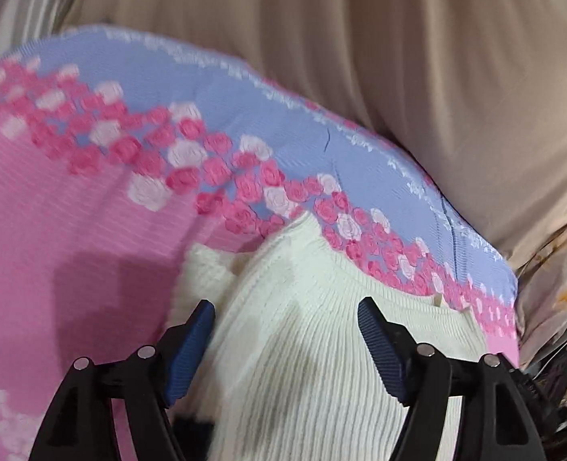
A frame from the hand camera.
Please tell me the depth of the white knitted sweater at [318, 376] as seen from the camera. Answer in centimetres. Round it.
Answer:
around 14 cm
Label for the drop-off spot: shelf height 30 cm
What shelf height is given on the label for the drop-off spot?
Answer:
The label gives a shelf height of 30 cm.
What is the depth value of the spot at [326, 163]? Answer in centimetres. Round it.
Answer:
around 32 cm
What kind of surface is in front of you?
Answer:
It is a surface covered with a pink and blue cloth patterned with roses.
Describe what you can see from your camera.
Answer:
A cream-white ribbed fabric item, possibly a garment, lies bunched up on a pink and blue floral cloth. Beige draped fabric hangs behind it. My black gripper fingers with dark blue tips reach in from the bottom of the view.
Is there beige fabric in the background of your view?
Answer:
Yes, there is.
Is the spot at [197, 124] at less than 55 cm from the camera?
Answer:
yes
